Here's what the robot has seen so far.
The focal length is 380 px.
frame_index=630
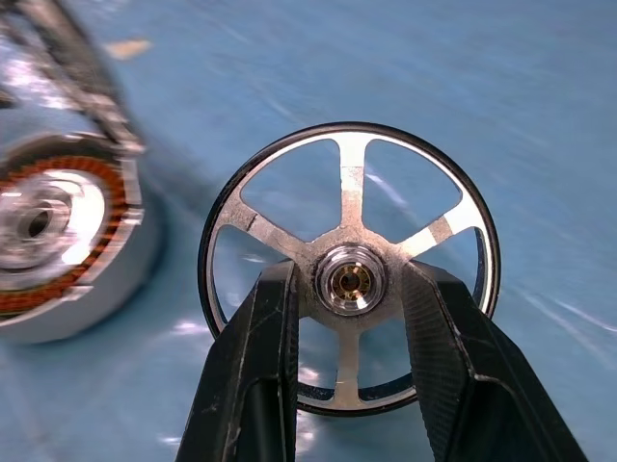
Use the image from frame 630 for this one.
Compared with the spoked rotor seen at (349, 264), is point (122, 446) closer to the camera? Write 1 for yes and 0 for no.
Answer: 0
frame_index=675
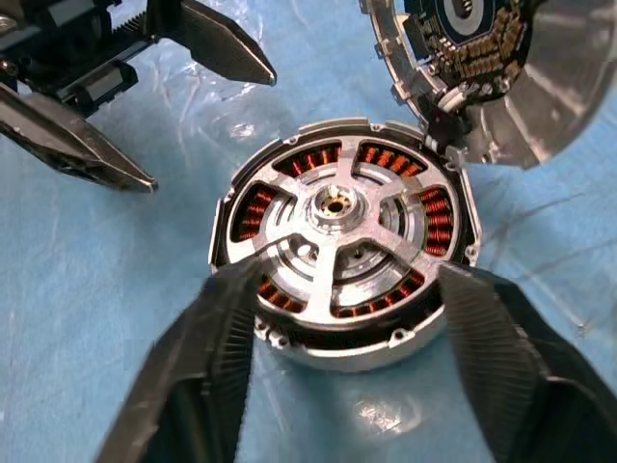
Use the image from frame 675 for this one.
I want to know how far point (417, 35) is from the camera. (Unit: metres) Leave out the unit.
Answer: 0.122
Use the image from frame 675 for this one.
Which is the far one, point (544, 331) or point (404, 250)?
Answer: point (404, 250)
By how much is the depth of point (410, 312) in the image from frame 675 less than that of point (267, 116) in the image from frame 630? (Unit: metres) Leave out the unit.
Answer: 0.104
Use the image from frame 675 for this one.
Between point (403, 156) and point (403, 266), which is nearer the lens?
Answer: point (403, 266)
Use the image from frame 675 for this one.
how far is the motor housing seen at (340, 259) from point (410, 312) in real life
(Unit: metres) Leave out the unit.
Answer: 0.028
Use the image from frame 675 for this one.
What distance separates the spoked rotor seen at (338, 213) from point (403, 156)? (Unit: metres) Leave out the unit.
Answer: 0.038
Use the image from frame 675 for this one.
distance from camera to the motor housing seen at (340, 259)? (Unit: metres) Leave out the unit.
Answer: 0.127
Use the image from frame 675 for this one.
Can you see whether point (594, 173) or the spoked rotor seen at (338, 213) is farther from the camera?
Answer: point (594, 173)
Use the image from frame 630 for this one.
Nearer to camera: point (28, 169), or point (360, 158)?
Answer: point (360, 158)
